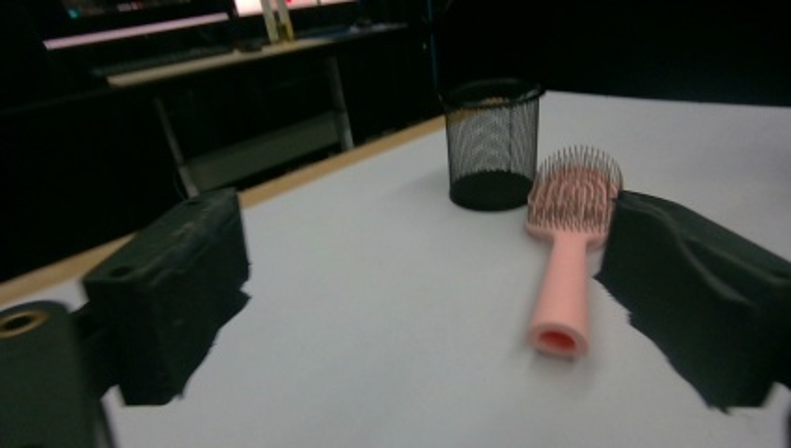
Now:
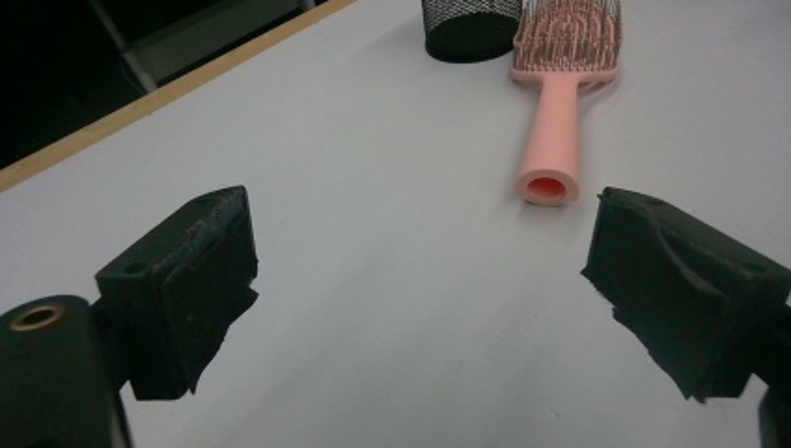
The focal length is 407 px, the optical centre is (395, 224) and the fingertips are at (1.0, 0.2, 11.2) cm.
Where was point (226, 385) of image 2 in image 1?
out of view
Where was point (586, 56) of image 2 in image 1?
[593, 218]
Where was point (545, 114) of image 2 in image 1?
[555, 269]
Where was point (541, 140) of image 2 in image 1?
[552, 294]
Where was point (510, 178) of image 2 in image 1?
[522, 326]
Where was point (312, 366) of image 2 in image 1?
out of view
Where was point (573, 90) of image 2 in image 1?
[582, 249]
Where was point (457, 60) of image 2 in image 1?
[477, 209]
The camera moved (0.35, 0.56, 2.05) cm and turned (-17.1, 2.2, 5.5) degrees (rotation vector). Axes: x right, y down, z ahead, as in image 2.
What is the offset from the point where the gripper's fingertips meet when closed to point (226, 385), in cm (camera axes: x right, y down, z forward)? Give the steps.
Match in image 1: out of view, so can't triangulate
Depth: about 17.5 cm
Right of the camera = (x - centre x) * depth / focal length = (226 - 395) * 17.5 / 407 = -7.3 cm
Down from the camera = (y - centre y) * depth / focal length = (385 - 224) * 17.5 / 407 = 6.9 cm
Offset = (right, down, depth) - fingertips = (-7.3, 6.9, 17.5) - (1.0, 0.2, 11.2) = (-8.3, 6.7, 6.3) cm
Between the fingers? no
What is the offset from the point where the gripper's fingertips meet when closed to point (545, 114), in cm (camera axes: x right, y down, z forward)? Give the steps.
Match in image 1: (555, 269)
Lens distortion: small
Without the rotation = (555, 269) rotated by (17.1, -2.2, -5.5) degrees = (537, 132)
Parallax in y = 132 - 114 = 18 px
Pixels from centre = 132 - 224 = -92 px
Depth = (focal length * move down - pixels from centre * move ahead) / parallax = (407 * 0.56 - (-92) * 2.05) / 18 = (227.92 - (-188.6)) / 18 = 416.52 / 18 = 23.1 cm
Right of the camera = (x - centre x) * depth / focal length = (545 - 395) * 23.1 / 407 = 8.5 cm
Down from the camera = (y - centre y) * depth / focal length = (114 - 224) * 23.1 / 407 = -6.2 cm
Offset = (right, down, depth) - fingertips = (8.5, -6.2, 23.1) - (1.0, 0.2, 11.2) = (7.5, -6.4, 11.9) cm
Between the fingers? no
